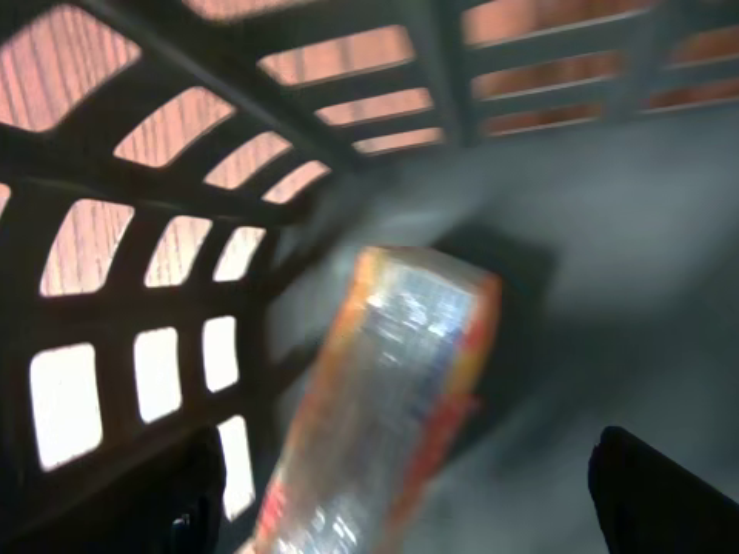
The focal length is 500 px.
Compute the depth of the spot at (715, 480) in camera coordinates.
13 cm
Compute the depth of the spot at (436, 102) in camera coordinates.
10 cm
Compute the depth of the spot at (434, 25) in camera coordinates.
7 cm
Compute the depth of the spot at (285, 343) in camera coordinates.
16 cm
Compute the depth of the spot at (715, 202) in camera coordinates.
13 cm
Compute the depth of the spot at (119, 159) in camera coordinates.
8 cm
